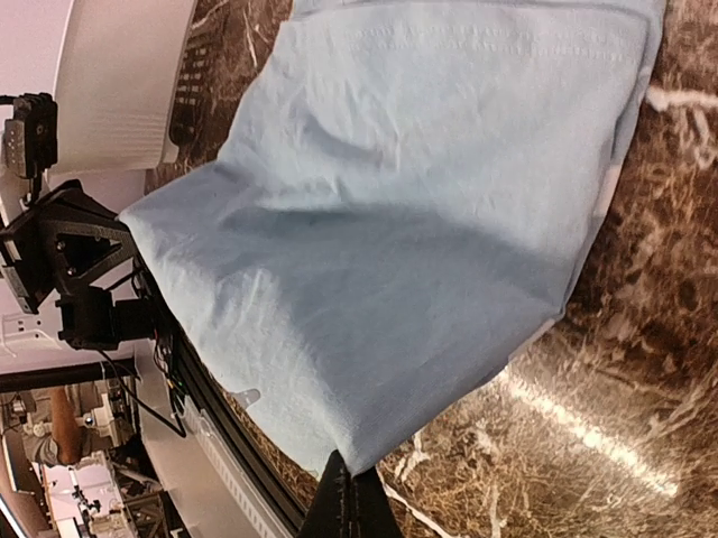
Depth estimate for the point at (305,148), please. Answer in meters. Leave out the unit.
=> 0.199
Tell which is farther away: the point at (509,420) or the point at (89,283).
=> point at (89,283)
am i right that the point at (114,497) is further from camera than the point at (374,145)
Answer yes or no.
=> yes
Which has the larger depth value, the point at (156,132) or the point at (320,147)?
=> point at (156,132)
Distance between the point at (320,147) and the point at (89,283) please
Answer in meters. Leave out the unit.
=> 0.189
